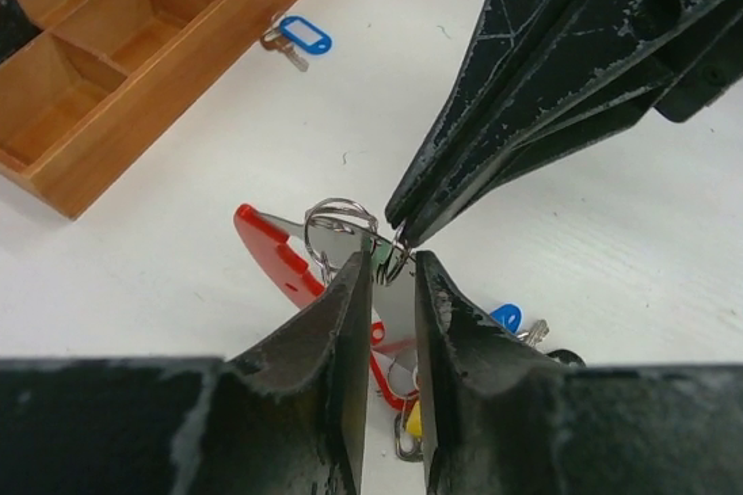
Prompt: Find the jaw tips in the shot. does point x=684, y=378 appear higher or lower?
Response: lower

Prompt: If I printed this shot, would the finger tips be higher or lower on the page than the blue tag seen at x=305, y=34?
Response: lower

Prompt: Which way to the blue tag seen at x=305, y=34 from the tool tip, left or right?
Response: left

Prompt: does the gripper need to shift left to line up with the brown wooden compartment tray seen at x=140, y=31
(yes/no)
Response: yes

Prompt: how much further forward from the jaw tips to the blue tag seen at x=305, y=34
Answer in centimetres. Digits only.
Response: 27.1

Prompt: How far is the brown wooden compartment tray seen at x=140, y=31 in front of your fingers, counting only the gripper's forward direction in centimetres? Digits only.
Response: 27.7

